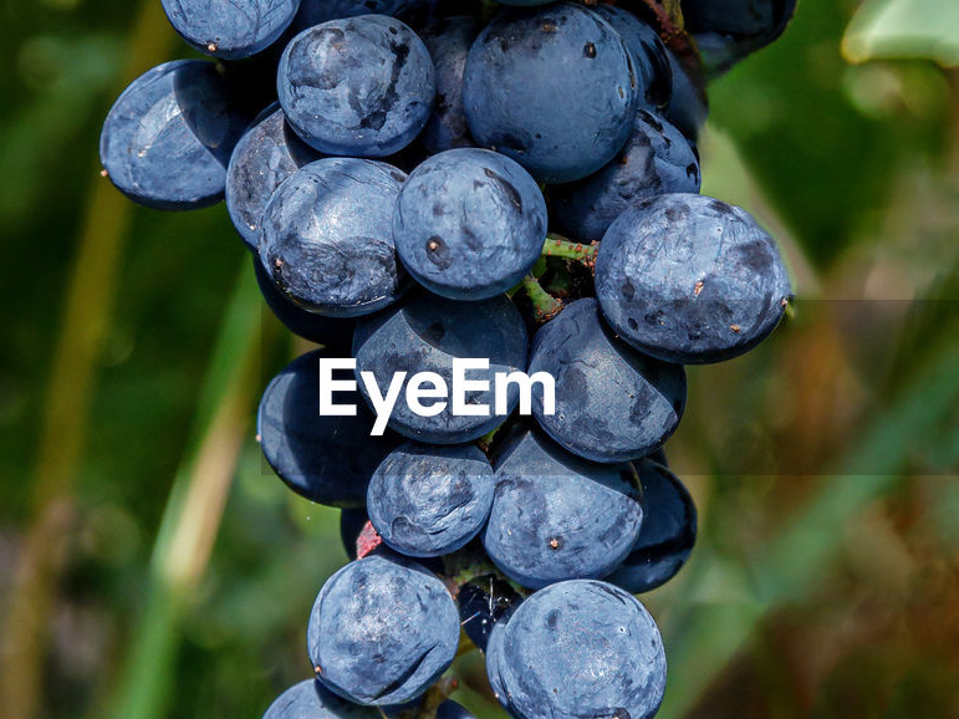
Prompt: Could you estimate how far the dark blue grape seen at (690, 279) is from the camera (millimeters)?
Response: Around 176 mm.

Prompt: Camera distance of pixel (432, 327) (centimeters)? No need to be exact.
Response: It's about 19 cm away.

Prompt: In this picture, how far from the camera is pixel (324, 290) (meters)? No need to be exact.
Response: 0.18 m, roughly.

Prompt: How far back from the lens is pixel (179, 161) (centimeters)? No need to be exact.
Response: About 20 cm.

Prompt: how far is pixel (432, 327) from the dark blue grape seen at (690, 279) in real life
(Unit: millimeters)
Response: About 26 mm.

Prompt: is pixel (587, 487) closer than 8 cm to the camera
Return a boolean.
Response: False

